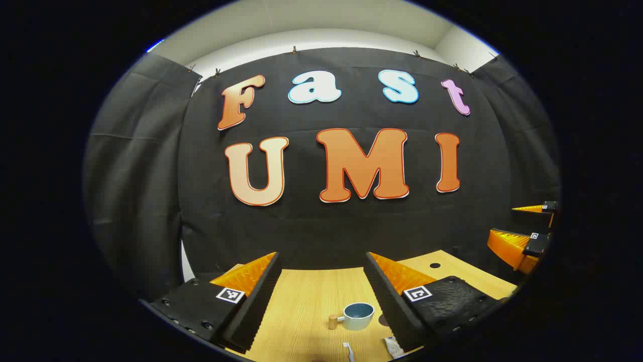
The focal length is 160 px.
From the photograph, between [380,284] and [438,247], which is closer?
[380,284]

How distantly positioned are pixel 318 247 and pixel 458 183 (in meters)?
0.709

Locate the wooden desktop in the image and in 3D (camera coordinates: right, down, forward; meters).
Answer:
[306, 301], at (-0.047, 0.433, 0.372)

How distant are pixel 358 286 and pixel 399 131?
2.307ft

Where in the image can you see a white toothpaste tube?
(393,346)

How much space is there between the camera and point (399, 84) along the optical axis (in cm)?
60.3

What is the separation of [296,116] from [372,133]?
0.338 meters

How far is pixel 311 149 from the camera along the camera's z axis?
60.0 cm

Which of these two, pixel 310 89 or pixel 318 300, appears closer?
pixel 318 300

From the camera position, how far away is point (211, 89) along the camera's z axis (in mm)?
725

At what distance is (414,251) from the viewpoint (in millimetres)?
569

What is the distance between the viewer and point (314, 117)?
0.635 m

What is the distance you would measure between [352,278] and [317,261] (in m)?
0.166

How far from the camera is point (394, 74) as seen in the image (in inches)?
23.79

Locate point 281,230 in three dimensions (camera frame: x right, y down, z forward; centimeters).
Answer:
(-15.6, 21.3, 58.7)

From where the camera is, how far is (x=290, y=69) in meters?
0.696

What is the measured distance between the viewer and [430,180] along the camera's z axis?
56.0 centimetres

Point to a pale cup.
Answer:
(357, 315)

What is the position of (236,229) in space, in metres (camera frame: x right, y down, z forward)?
(-0.366, 0.226, 0.591)
